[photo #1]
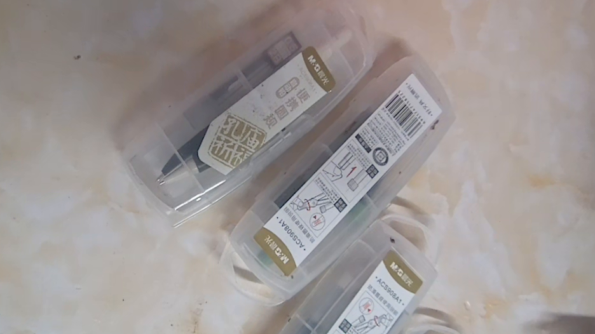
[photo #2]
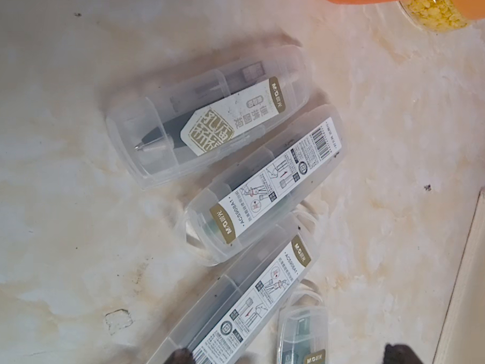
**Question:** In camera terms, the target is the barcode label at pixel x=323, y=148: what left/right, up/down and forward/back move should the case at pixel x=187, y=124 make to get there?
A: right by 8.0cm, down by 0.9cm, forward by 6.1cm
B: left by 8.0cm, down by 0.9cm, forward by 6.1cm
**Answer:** A

